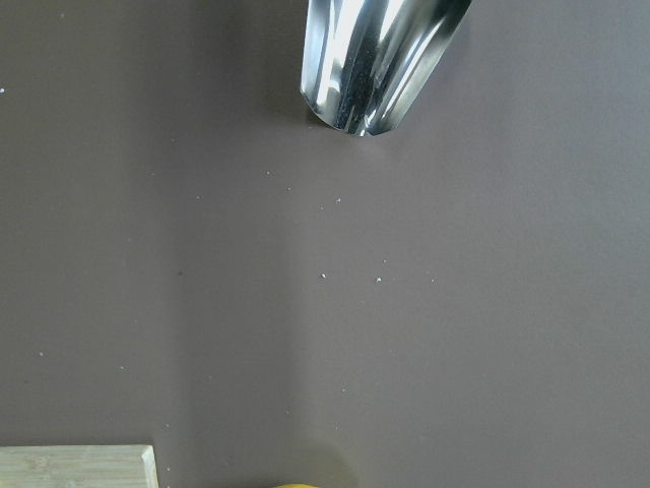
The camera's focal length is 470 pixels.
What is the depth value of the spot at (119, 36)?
About 33.3 centimetres.
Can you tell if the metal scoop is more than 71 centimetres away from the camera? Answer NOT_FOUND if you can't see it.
No.
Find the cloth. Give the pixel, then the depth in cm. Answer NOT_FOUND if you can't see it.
NOT_FOUND
